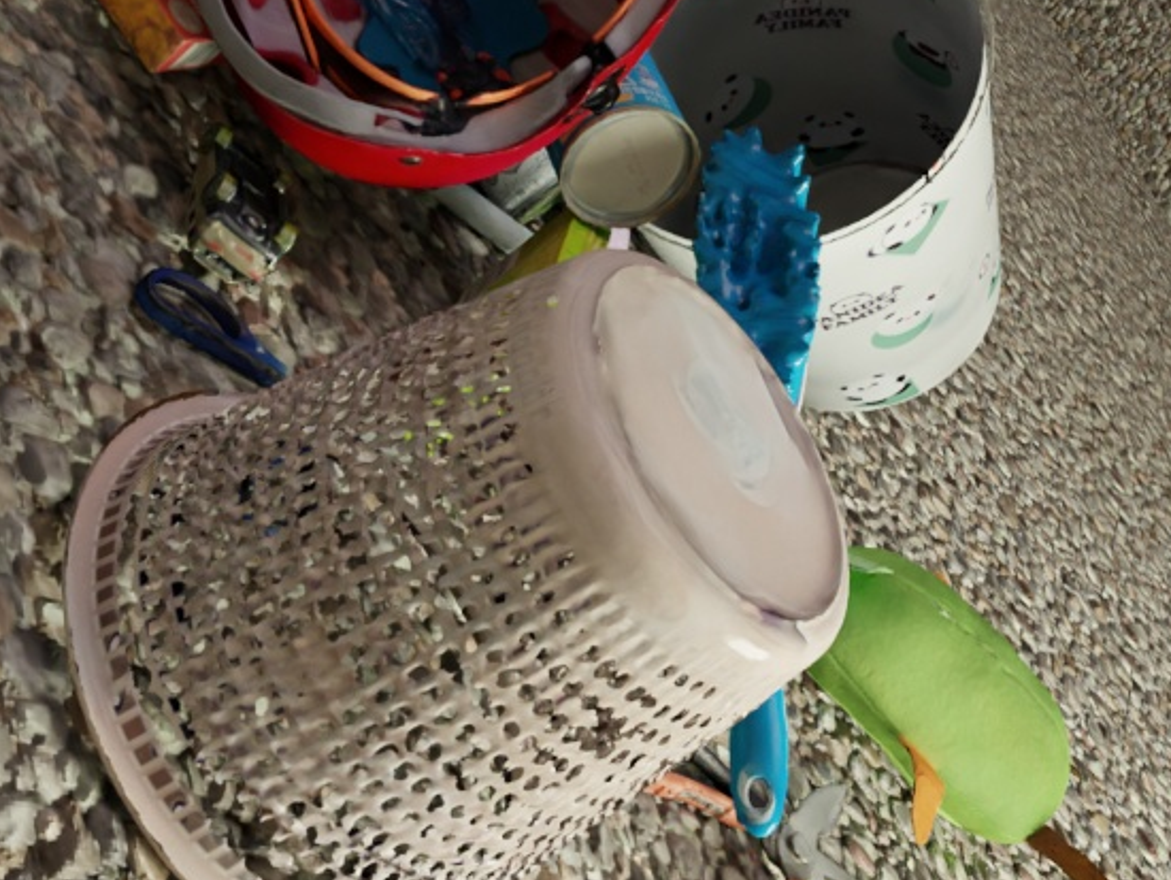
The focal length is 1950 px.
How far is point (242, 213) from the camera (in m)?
0.82
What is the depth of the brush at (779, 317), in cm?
90.1
